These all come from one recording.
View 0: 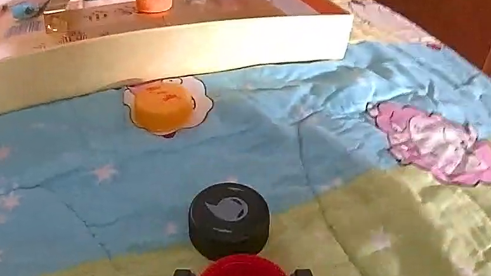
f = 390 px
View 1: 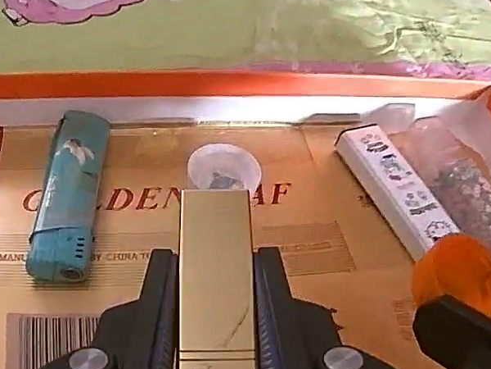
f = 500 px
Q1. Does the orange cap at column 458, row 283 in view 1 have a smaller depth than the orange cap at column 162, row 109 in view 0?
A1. yes

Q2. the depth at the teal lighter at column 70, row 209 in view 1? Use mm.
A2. 181 mm

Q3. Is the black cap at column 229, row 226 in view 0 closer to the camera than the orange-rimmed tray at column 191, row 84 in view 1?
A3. yes

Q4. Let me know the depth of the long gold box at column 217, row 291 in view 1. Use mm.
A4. 109 mm

